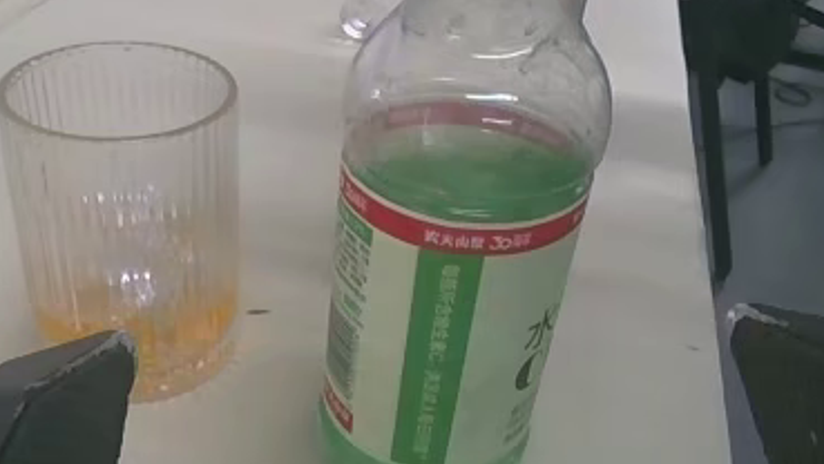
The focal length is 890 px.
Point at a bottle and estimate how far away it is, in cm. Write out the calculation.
Position in the image: (478, 90)
Edge pixels: (346, 114), (608, 135)
Span in the image = √((608 - 346)² + (135 - 114)²) = 263 px
True span ≈ 6.1 cm
Depth = focal length · true span / span in the image = 890 · 6.1 / 263 = 20.6 cm
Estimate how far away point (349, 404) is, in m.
0.237
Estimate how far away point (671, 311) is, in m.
0.332
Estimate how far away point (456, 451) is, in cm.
23.8
